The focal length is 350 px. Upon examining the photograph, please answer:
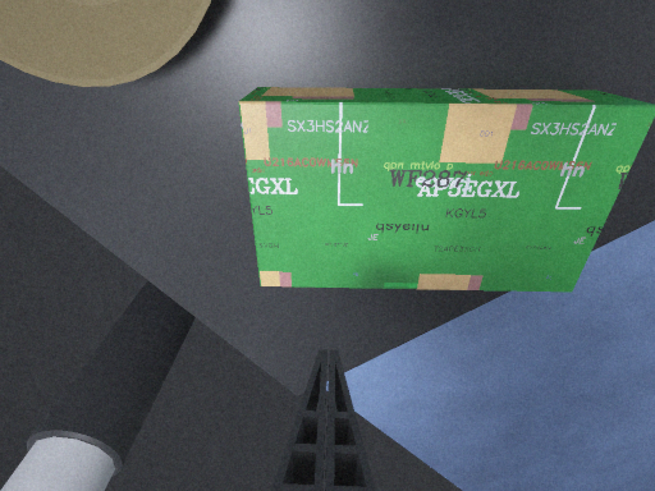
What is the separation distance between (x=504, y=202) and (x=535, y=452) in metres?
0.33

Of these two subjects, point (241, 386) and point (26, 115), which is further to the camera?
point (241, 386)

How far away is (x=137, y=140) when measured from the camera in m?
0.20

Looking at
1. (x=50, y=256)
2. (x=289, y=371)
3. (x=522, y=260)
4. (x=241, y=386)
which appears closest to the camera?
(x=522, y=260)

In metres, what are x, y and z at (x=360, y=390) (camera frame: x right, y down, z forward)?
(0.029, 0.129, 0.315)

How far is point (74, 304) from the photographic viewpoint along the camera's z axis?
1.34m

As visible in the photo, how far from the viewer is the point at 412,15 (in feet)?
0.55

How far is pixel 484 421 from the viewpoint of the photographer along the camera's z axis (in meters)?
0.33

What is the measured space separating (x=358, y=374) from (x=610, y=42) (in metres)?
0.27

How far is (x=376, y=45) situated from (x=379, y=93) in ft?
0.09

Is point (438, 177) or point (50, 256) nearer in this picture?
point (438, 177)

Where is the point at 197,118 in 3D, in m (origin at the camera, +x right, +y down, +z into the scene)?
(-0.071, -0.070, 0.193)

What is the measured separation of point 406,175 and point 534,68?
0.292 feet

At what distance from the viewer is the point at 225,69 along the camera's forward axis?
180 mm

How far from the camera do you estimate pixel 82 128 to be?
198 mm

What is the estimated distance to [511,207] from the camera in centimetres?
16.9

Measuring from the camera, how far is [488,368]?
0.30 meters
